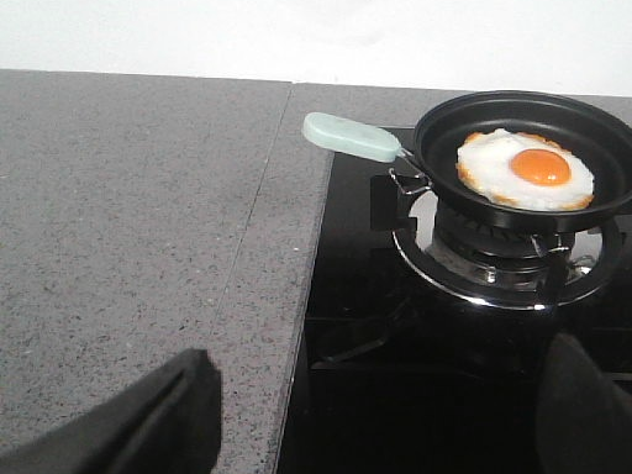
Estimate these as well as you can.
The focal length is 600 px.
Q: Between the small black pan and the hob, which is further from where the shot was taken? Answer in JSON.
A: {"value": "small black pan"}
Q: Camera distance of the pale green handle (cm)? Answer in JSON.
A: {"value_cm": 38.3}
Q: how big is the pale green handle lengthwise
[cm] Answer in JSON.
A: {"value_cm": 6.9}
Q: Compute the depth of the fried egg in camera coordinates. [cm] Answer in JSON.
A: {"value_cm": 42.0}
